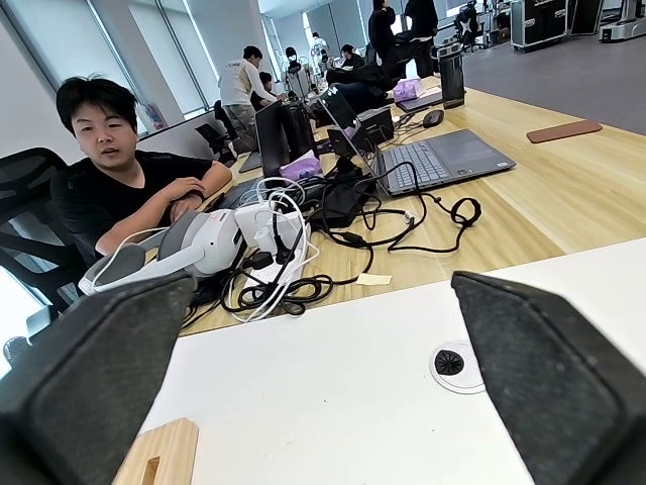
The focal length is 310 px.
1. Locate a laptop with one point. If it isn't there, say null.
(444,161)
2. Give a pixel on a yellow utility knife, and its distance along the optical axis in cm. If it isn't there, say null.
null
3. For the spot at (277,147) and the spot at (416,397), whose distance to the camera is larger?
The spot at (277,147).
